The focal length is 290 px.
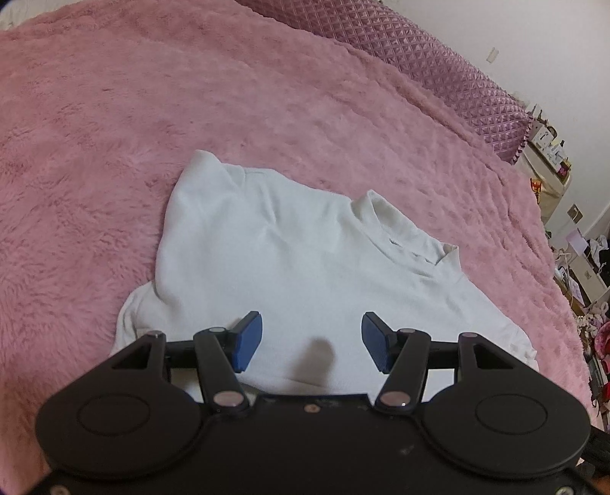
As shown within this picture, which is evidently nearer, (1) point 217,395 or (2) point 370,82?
(1) point 217,395

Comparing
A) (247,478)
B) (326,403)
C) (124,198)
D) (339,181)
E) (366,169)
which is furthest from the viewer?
(366,169)

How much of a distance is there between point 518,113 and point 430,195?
3.613ft

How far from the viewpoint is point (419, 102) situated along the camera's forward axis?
102.4 centimetres

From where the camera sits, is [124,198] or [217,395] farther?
[124,198]

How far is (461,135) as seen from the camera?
1.06 metres

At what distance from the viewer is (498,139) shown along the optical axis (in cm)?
113.0

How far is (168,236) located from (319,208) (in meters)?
0.16

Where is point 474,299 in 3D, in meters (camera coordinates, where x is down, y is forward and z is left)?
(0.064, 0.325, -0.209)

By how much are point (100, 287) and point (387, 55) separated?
1366 mm

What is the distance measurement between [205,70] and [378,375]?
2.006ft

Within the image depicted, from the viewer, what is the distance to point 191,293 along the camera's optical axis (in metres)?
0.16

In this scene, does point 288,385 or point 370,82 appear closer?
point 288,385

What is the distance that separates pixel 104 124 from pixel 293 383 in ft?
1.01

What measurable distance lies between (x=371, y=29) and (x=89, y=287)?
140.8 centimetres

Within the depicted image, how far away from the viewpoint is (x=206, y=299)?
16.0 cm

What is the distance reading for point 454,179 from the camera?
0.78 m

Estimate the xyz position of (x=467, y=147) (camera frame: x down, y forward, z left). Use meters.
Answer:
(-0.431, 1.020, -0.652)

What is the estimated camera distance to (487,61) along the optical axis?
111.9cm

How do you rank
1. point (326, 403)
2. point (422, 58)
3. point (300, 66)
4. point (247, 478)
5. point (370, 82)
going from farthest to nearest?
point (422, 58), point (370, 82), point (300, 66), point (326, 403), point (247, 478)

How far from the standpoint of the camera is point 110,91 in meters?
0.27

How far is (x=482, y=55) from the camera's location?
3.635 ft

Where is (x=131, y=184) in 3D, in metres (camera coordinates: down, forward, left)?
(-0.053, 0.196, 0.147)
